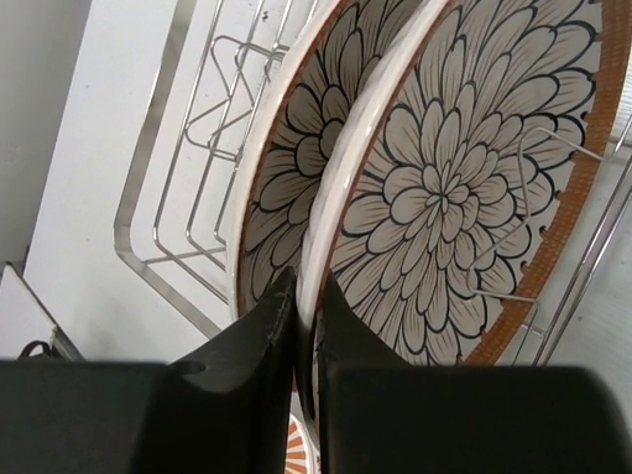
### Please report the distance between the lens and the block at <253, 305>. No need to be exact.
I don't see any block in this image.

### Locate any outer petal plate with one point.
<478, 156>

